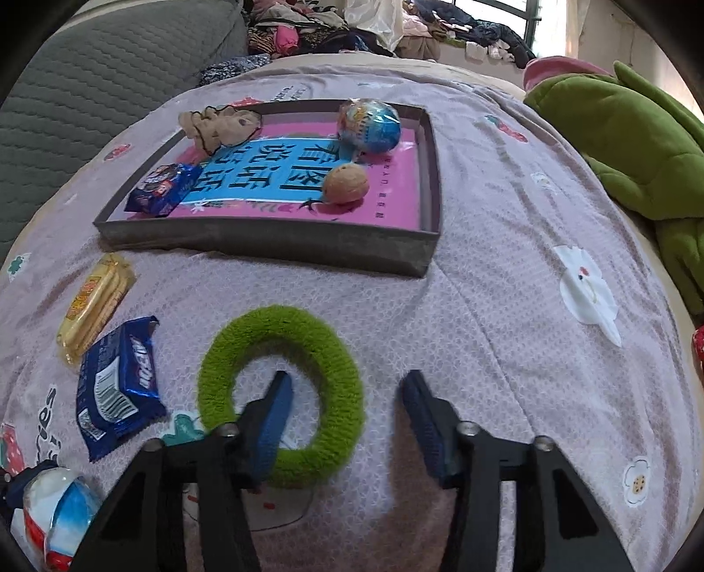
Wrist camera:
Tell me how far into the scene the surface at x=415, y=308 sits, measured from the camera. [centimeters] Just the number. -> 14.3
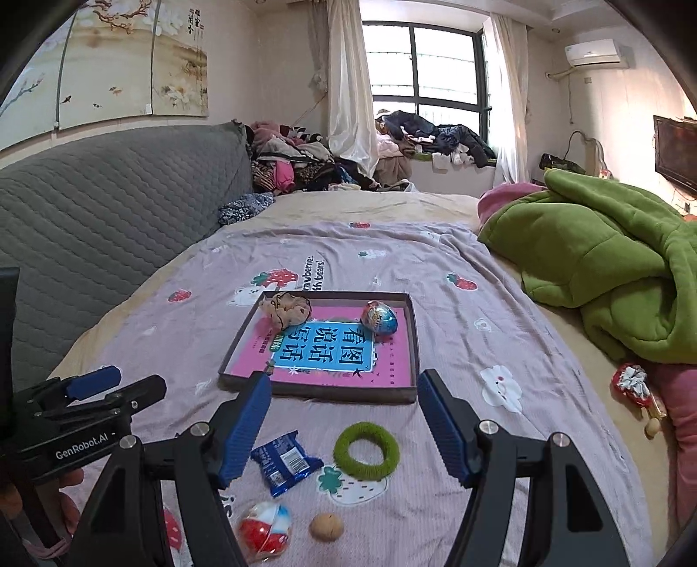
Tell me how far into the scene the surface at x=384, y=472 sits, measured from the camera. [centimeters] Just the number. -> 25.1
